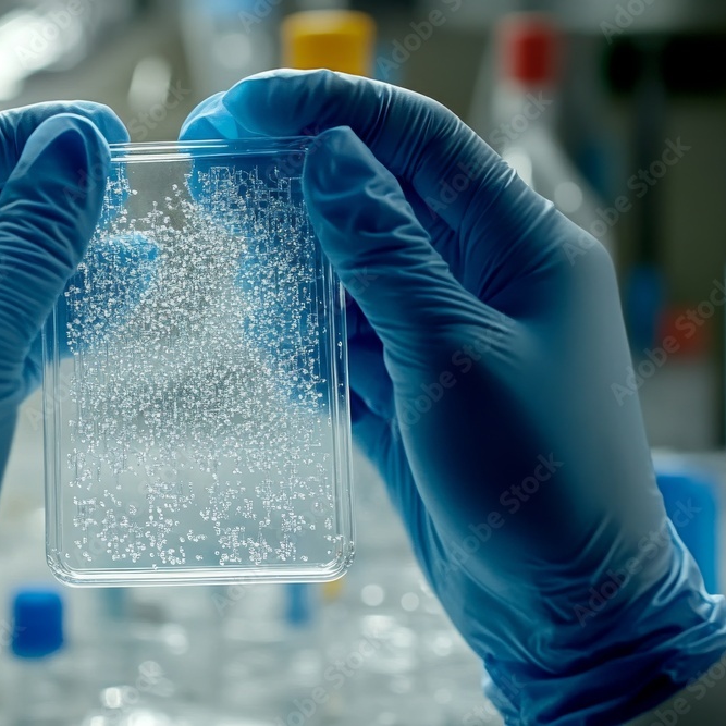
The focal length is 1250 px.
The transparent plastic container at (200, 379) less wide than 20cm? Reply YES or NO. YES
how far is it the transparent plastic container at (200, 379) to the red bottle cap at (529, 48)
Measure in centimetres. Somewhere around 36.5cm.
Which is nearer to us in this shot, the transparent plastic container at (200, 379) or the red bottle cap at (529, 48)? The transparent plastic container, I think.
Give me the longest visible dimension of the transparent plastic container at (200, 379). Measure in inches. It's 5.1in long.
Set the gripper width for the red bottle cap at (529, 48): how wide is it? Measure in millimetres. Around 38mm, I'd say.
